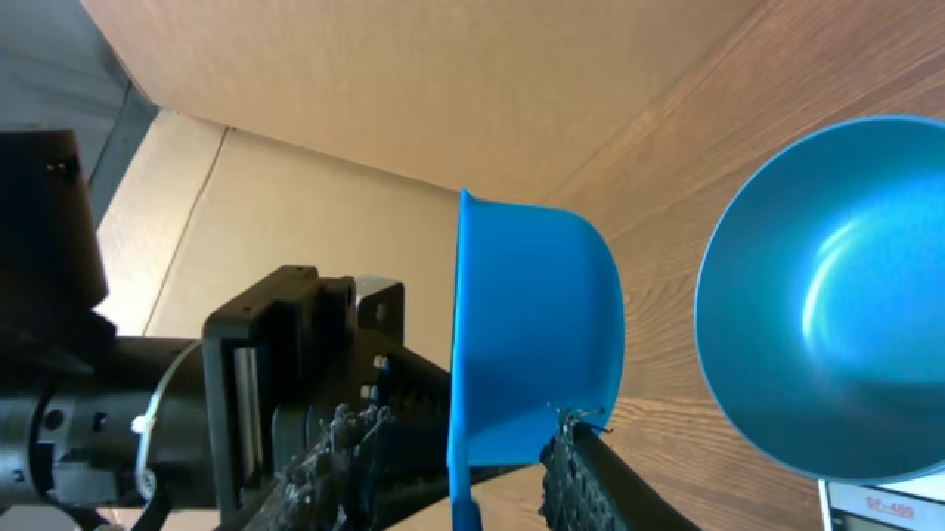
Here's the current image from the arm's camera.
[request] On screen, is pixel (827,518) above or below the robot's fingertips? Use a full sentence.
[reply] In the picture, pixel (827,518) is below the robot's fingertips.
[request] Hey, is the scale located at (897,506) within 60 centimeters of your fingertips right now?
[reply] yes
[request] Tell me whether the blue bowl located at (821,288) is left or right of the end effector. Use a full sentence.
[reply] Horizontally, the blue bowl located at (821,288) is offset from the gripper to the right.
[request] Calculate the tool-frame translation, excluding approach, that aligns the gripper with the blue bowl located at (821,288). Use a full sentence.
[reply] The sideways and vertical offset from the gripper's axis to the blue bowl located at (821,288) is 21.2 centimeters to the right and 6.2 centimeters down.
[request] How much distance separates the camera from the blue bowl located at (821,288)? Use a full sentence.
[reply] From where the picture was taken, the blue bowl located at (821,288) is about 28.7 centimeters away.
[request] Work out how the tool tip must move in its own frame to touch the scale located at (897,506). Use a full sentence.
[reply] The hand-frame displacement from the fingertips to the scale located at (897,506) is 22.2 centimeters to the right, 14.8 centimeters down and 10.3 centimeters forward.
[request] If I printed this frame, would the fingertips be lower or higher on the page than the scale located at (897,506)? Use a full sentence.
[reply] In the frame, the fingertips appear higher than the scale located at (897,506).
